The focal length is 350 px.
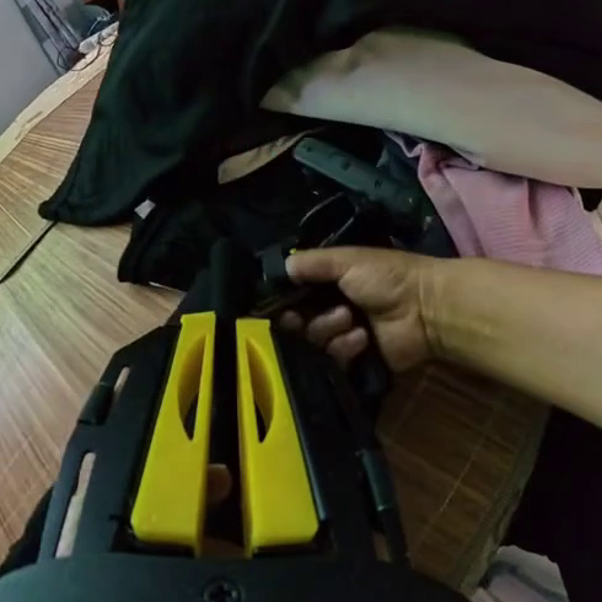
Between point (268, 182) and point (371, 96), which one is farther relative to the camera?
point (268, 182)

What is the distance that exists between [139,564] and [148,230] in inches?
15.49

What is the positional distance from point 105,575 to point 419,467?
0.249m

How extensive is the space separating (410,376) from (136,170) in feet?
1.361

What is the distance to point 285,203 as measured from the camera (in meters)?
0.384

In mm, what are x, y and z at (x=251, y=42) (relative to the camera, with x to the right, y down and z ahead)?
(-36, -265, 300)

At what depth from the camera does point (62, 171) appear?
56.8 centimetres

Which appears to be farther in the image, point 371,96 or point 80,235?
point 80,235

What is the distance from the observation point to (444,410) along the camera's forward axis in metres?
0.259

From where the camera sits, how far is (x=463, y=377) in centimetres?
27.0

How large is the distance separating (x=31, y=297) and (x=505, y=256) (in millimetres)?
578

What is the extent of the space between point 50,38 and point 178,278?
198.3 cm

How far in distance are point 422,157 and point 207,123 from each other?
0.798ft

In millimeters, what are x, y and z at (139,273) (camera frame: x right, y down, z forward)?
(-183, -34, 366)

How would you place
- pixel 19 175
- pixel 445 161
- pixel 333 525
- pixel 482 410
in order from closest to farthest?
pixel 333 525
pixel 482 410
pixel 445 161
pixel 19 175

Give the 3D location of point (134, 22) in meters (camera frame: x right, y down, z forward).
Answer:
(-0.190, -0.370, 0.334)

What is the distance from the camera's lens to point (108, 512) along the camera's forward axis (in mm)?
52

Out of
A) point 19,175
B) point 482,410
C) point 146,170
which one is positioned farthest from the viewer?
point 19,175

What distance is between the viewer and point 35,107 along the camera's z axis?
2.888ft

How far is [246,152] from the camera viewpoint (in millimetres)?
412

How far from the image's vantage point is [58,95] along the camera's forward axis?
0.866 metres

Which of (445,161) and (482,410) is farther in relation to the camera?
(445,161)

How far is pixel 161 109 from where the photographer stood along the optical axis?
38.3 centimetres
